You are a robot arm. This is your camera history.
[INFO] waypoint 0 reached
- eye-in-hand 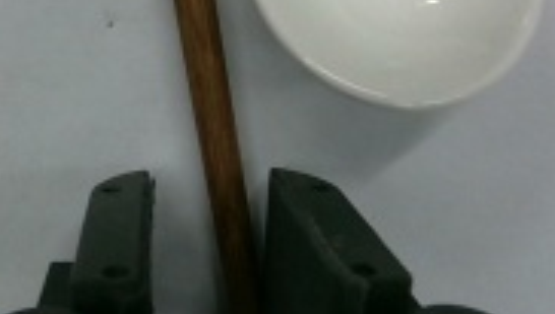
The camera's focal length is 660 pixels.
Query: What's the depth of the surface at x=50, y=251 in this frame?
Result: 10.3 centimetres
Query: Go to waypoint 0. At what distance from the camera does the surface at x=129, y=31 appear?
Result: 10.4 centimetres
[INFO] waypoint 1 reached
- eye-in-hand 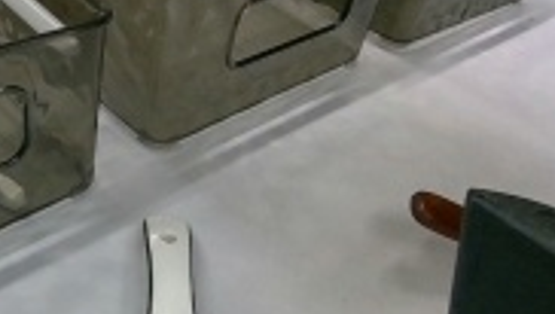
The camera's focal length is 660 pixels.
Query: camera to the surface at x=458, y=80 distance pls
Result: 38.6 centimetres
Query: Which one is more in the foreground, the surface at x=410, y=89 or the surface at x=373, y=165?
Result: The surface at x=373, y=165
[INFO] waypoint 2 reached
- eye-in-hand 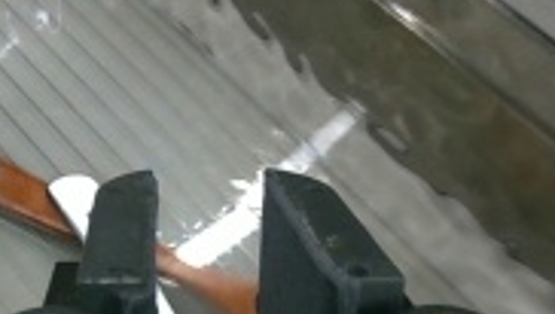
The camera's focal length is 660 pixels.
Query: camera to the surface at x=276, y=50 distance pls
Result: 25.0 centimetres
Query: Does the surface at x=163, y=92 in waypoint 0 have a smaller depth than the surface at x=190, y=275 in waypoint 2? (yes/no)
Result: Yes
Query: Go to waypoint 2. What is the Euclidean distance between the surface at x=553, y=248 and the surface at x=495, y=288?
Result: 3.9 centimetres
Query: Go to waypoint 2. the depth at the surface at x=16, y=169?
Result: 21.1 centimetres
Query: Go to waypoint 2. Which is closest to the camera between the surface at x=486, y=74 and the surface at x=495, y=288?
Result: The surface at x=486, y=74
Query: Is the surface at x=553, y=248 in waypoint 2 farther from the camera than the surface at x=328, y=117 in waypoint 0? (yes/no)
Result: Yes
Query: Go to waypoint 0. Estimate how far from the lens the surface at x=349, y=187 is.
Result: 11.3 centimetres
